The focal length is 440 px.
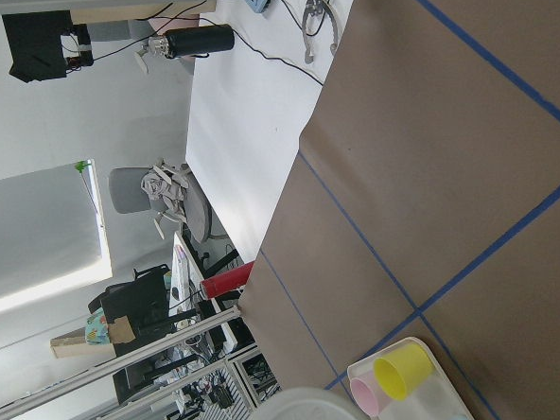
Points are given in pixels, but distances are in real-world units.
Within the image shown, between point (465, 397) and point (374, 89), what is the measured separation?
524 mm

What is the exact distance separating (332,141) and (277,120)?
0.365m

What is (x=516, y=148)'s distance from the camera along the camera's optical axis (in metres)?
0.526

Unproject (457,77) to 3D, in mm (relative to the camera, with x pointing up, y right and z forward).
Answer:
(171, 229, 564)

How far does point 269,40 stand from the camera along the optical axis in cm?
107.9

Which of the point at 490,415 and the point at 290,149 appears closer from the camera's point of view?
the point at 490,415

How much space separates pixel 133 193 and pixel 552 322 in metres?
2.834

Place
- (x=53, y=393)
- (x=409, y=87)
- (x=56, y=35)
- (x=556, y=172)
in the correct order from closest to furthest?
1. (x=556, y=172)
2. (x=409, y=87)
3. (x=56, y=35)
4. (x=53, y=393)

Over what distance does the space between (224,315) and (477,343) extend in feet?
3.151

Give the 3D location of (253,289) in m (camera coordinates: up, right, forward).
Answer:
(-0.251, -0.085, 1.374)

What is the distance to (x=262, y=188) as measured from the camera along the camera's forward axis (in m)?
1.338

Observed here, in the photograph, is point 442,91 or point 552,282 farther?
point 442,91

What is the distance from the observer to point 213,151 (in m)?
1.578

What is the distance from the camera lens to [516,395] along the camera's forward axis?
0.633 metres

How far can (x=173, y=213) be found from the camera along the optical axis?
316.7 centimetres

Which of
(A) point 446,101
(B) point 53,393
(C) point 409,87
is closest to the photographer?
(A) point 446,101

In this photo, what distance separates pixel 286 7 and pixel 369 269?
607mm

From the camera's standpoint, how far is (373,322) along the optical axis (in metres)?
0.879

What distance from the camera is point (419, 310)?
2.475 feet

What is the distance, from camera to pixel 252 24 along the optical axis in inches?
44.27

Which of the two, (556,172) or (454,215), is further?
(454,215)

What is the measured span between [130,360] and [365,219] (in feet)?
3.047

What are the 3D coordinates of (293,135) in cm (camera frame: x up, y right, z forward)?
(18.9, 3.5, 111.3)
